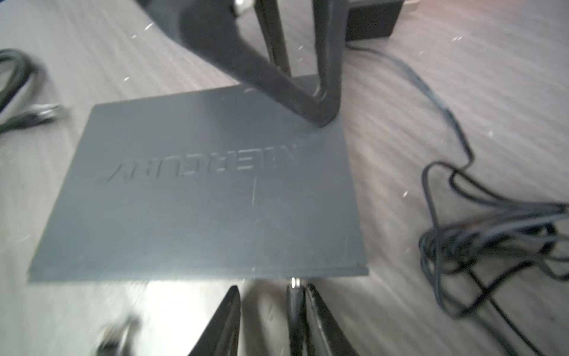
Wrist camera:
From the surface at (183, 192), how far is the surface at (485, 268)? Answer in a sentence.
My estimate is 15.2 centimeters.
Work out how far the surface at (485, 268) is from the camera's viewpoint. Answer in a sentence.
I'd say 9.4 centimeters.
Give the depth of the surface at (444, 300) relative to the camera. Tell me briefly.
About 9.1 centimeters from the camera.
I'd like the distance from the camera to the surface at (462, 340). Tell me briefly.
Roughly 8.6 centimeters.
